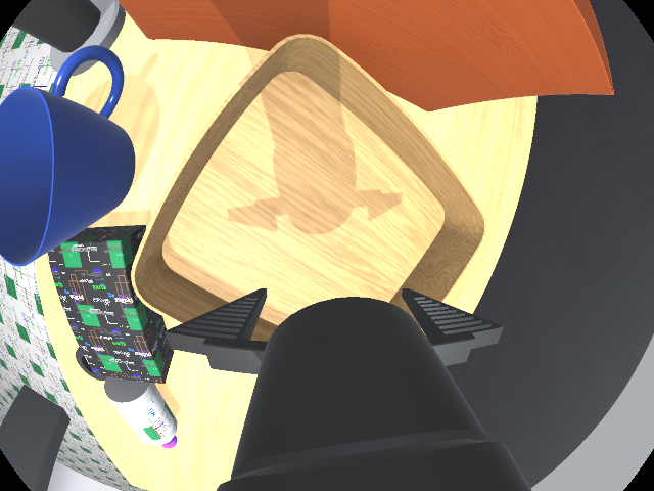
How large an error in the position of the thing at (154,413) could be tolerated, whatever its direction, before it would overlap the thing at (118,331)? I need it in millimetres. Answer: 23
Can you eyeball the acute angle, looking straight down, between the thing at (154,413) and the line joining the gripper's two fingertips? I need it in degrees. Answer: 88
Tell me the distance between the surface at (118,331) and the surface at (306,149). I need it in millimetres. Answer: 223
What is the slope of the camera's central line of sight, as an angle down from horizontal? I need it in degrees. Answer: 65
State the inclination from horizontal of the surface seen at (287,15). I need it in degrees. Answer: 90
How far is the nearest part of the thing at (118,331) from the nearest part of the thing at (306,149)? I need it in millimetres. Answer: 12
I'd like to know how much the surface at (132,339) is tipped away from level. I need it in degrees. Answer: 0
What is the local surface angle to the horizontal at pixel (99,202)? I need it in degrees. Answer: 86
